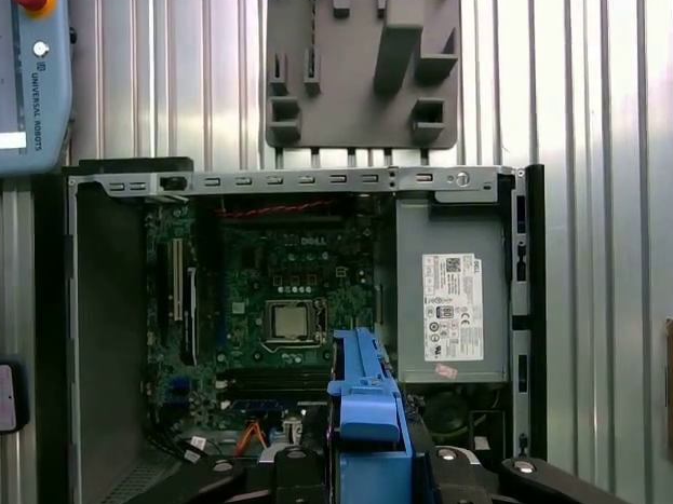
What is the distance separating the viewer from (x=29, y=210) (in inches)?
18.78

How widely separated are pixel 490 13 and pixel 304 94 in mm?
224

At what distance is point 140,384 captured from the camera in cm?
43.7

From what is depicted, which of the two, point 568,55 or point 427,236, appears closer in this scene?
point 427,236

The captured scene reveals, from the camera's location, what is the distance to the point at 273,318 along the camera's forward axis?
1.471ft

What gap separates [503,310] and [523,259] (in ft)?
0.13

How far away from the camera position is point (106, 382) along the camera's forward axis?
362 mm

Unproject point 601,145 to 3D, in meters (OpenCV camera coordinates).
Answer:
(0.288, -0.116, 0.461)

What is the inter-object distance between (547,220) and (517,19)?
22.2 cm

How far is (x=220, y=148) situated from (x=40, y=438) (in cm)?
31.2

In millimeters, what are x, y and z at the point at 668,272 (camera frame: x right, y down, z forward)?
(360, 22, 457)

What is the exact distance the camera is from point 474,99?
46.6cm

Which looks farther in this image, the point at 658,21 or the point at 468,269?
the point at 658,21

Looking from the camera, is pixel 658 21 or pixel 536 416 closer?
pixel 536 416

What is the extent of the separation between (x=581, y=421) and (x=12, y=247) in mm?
662

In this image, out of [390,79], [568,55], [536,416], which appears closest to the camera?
[536,416]

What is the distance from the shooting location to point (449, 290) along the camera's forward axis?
0.31m

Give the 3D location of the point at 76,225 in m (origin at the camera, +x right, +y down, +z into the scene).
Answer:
(-0.188, -0.020, 0.307)

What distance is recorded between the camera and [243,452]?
41.5cm

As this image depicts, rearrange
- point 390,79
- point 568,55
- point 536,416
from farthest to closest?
1. point 568,55
2. point 390,79
3. point 536,416

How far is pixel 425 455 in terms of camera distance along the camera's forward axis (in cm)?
11.8

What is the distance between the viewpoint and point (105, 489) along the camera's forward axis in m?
0.36

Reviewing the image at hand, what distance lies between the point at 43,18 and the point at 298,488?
0.53 m
